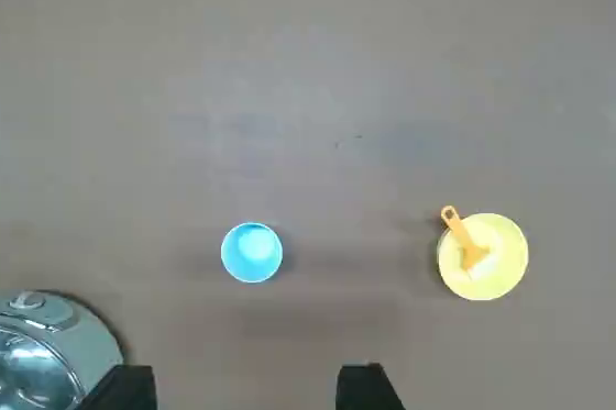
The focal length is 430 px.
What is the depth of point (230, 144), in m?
0.591
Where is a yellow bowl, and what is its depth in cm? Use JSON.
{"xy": [499, 272], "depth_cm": 58.8}
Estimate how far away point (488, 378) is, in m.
0.634
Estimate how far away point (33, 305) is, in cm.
56.4
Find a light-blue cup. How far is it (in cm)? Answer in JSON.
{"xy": [250, 252], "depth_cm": 60.3}
